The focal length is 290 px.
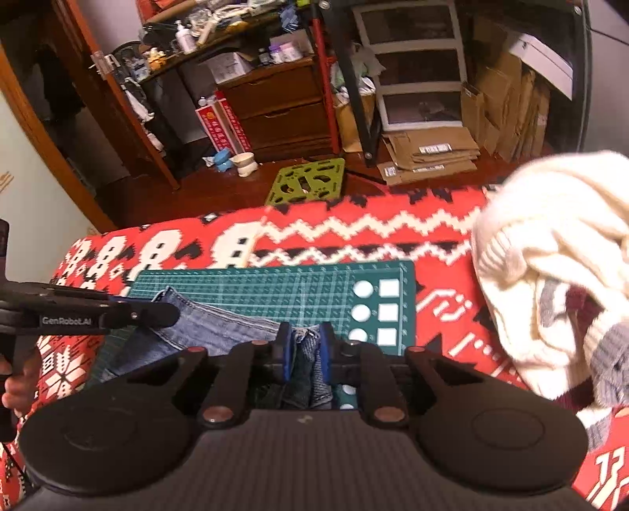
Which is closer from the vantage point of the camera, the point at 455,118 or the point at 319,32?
the point at 319,32

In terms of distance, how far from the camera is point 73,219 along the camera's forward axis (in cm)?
110.3

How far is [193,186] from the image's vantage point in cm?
160.7

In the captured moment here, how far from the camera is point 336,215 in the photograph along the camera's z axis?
0.271m

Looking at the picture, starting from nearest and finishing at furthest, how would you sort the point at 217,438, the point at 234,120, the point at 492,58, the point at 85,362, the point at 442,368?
the point at 217,438 → the point at 442,368 → the point at 85,362 → the point at 492,58 → the point at 234,120

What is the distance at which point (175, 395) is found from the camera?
0.197 ft

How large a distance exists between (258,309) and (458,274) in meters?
0.152

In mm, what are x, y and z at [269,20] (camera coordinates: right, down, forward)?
(-136, -947, 867)

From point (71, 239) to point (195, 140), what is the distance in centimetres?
116.2

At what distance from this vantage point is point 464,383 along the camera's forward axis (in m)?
0.068

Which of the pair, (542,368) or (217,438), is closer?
(217,438)

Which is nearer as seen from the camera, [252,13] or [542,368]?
[542,368]

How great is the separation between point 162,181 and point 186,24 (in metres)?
1.072

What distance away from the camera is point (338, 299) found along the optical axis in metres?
0.207

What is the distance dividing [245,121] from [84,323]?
1.372m

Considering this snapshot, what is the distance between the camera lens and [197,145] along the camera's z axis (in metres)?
1.860

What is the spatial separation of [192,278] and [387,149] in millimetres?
1130

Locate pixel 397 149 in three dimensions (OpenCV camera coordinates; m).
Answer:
(0.388, -0.456, 1.116)

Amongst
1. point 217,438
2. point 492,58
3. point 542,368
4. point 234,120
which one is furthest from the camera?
point 234,120

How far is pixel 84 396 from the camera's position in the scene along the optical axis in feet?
0.164

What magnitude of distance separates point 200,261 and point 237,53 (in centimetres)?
121.3

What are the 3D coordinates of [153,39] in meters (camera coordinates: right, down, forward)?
(-0.804, -1.179, 1.078)

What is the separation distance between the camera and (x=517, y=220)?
0.115 meters
